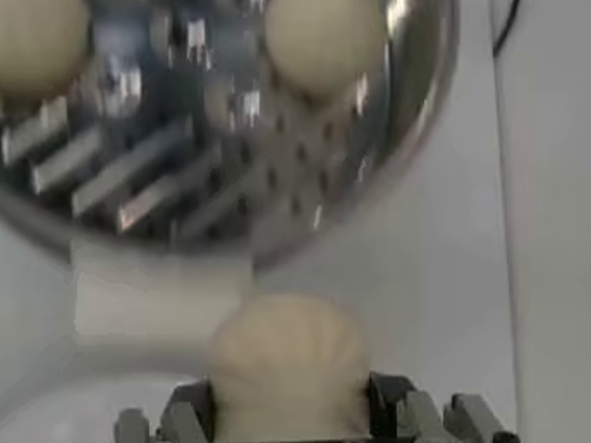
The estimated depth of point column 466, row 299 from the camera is fifty-four centimetres.
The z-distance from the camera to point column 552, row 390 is fifty-five centimetres.
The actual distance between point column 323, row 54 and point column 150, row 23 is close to ten centimetres.
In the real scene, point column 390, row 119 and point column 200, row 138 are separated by eleven centimetres, point to point.
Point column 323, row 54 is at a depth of thirty-four centimetres.
